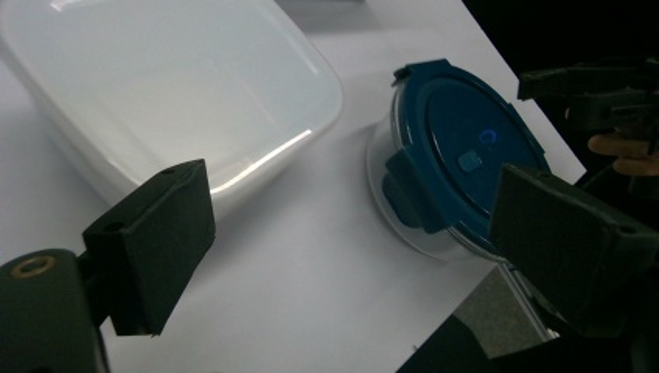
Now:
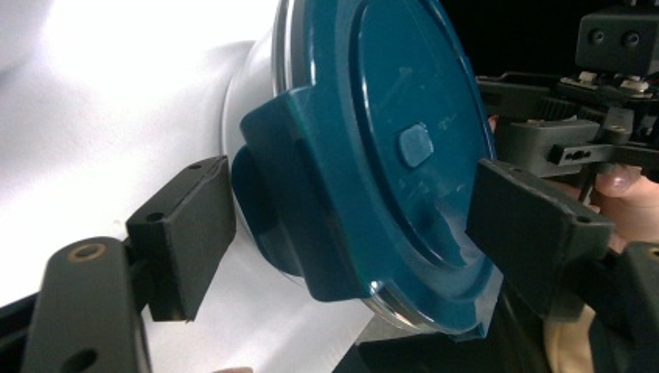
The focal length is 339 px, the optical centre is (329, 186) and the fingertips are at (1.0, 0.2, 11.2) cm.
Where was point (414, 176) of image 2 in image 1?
[469, 176]
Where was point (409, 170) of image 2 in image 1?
[466, 174]
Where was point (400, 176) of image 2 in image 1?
[461, 178]
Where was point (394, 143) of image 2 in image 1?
[455, 163]
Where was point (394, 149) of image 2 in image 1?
[456, 166]
